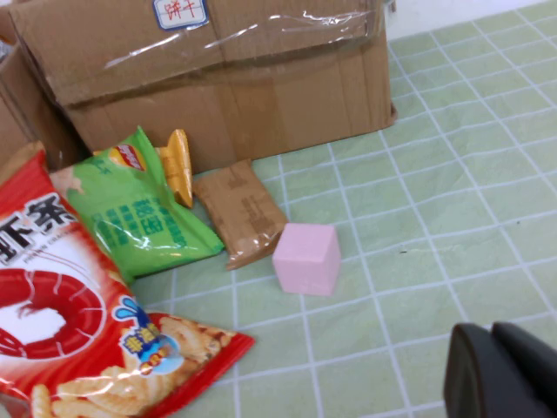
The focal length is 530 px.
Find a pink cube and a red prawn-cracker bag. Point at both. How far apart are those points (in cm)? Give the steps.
Pink cube: at (306, 258), depth ~ 35.6 cm
Red prawn-cracker bag: at (52, 305), depth ~ 30.4 cm
Difference in the image plane ~ 15.0 cm
Depth difference = 35.6 - 30.4 = 5.2 cm
Total distance = sqrt(difference in the image plane**2 + depth difference**2) = sqrt(15.0**2 + 5.2**2) = 15.9 cm
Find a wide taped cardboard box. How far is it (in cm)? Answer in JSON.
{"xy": [227, 78], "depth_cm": 45.6}
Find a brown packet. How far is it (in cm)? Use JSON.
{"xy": [239, 210], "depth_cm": 44.0}
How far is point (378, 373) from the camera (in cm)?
32.0
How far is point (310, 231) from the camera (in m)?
0.37
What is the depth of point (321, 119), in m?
0.50
